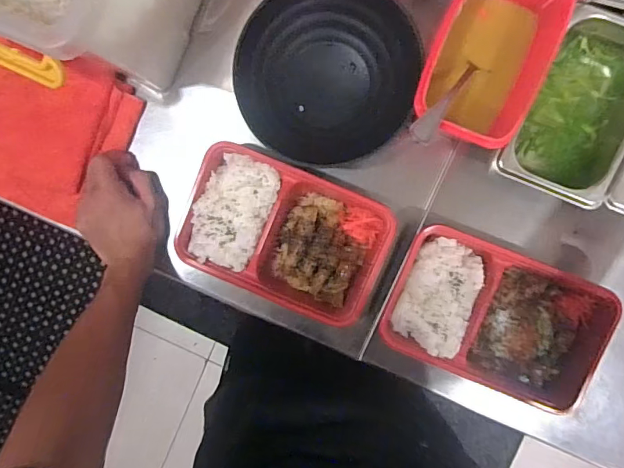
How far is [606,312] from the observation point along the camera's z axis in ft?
1.619

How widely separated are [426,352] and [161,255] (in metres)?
0.320

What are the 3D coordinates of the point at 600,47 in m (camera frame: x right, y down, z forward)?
(0.287, -0.187, 0.480)

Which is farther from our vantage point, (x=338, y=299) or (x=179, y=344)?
(x=179, y=344)

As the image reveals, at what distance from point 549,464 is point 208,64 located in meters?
1.395

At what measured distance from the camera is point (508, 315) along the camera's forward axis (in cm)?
51.4

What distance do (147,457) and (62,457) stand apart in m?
1.150

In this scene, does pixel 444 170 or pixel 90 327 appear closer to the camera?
pixel 90 327

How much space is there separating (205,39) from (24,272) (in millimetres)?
1077

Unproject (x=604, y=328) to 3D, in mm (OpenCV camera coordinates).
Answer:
(300, 98, 495)

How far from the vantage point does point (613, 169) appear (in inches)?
18.00

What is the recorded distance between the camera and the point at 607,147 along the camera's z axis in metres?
0.483

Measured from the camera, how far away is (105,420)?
0.403 m

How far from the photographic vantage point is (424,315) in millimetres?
497

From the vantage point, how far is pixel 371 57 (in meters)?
0.493

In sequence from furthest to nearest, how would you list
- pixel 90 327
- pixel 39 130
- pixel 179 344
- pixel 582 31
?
pixel 179 344 → pixel 39 130 → pixel 582 31 → pixel 90 327

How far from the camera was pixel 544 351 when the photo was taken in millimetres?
519

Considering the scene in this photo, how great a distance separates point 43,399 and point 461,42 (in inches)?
20.22

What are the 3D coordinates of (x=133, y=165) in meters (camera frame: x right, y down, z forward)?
(-0.214, -0.082, 0.540)

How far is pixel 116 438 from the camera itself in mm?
1312

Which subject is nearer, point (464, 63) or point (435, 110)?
point (435, 110)

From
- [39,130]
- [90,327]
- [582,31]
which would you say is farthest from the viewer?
[39,130]

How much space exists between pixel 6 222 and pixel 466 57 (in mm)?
1412
